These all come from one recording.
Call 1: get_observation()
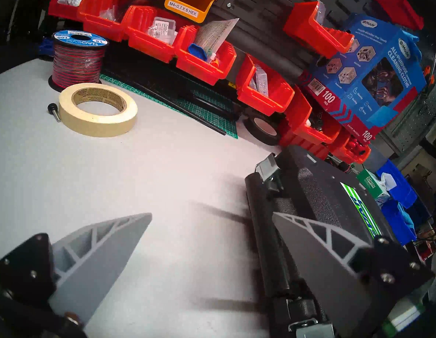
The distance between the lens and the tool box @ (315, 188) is 18.7 cm.
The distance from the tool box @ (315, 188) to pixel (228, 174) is 15.4 cm.
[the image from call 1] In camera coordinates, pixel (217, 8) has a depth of 38.0 cm.
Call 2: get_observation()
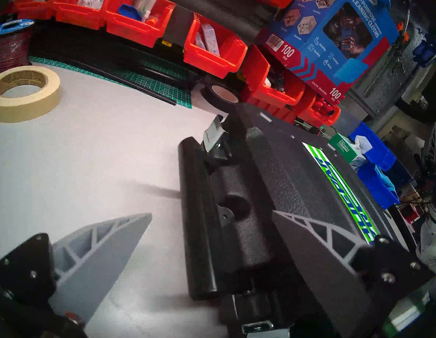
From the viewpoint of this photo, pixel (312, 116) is 41.2 cm away.
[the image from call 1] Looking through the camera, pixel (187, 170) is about 27.3 cm away.
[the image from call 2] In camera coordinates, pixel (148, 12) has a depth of 24.1 cm.
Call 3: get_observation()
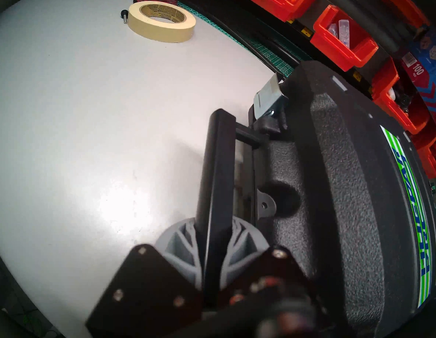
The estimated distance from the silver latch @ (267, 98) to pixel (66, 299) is 23.0 cm.
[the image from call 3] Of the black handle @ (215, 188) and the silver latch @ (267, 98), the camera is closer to the black handle.
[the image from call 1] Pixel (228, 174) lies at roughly 31.5 cm from the camera.
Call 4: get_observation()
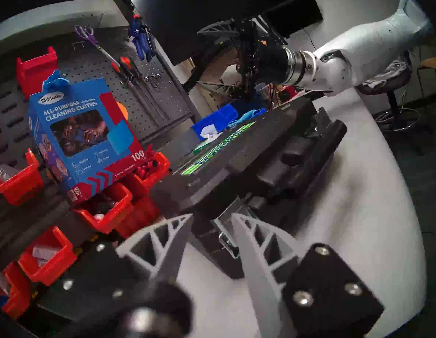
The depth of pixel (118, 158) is 38.5 cm.
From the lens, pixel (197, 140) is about 81.4 cm away.
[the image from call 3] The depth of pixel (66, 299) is 9.5 cm.
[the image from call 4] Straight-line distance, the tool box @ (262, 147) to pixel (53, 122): 38.3 cm.
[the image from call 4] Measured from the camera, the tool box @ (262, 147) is 19.5 cm away.
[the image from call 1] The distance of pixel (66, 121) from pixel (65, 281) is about 24.6 cm.
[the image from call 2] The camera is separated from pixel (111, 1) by 20.4 cm.
